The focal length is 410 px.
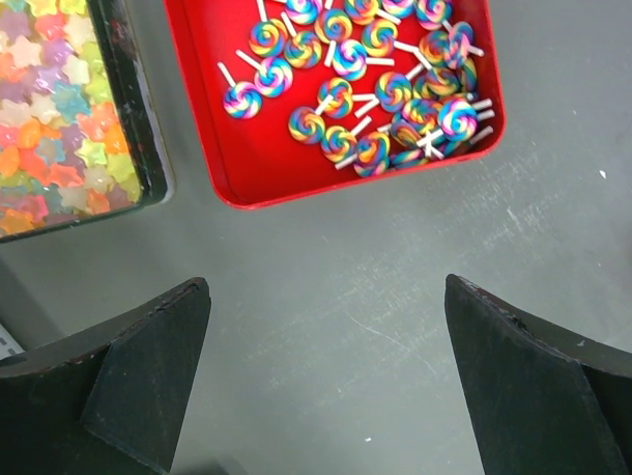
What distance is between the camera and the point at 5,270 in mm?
312

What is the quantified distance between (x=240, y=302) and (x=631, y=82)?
33.5 centimetres

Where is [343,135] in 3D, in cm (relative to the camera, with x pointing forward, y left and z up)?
(28.8, -2.0, 7.3)

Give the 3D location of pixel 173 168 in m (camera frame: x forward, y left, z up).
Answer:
(0.303, 0.106, 0.051)

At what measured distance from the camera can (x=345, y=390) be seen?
12.82 inches

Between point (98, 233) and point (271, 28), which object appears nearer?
point (271, 28)

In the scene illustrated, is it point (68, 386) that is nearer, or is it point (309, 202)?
point (68, 386)

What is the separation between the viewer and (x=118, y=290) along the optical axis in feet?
1.03

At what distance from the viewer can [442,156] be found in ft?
0.86

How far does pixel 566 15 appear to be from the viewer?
0.28 meters

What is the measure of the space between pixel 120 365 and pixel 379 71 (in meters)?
0.26

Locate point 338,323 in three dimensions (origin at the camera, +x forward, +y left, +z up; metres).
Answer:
(0.318, -0.018, -0.067)

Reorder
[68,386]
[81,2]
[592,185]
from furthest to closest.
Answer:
[592,185], [81,2], [68,386]

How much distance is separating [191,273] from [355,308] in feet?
0.43

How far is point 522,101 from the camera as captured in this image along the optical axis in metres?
0.29

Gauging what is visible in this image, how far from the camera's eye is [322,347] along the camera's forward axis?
1.053ft

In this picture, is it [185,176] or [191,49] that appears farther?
[185,176]

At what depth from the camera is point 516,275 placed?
312mm

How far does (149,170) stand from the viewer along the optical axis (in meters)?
0.27

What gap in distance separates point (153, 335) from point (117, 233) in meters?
0.23

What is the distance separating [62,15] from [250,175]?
0.17 m

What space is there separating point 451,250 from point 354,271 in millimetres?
76

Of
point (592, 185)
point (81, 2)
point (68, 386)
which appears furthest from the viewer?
point (592, 185)
